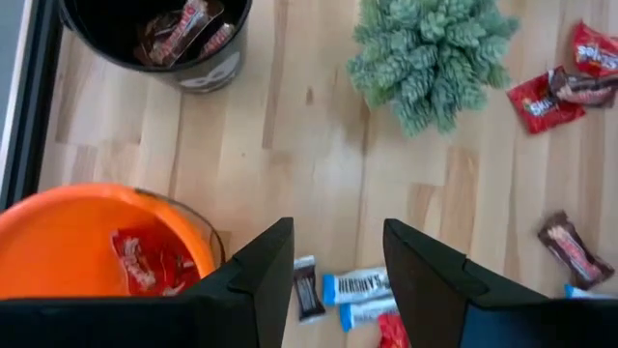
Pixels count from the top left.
Which direction should the brown-wrapped candy at (591, 270) be nudged, right or left, to bring it sideways toward the red sweet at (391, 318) in the picture?
Answer:
left
To protect a centred gripper from the red wrapper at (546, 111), on which side should a bumper pad go, right or left?
Answer:
right
If a tape measure were stretched from the brown-wrapped candy at (591, 270) to the red sweet, which way would it unroll in the image, right or left?
Answer:
left
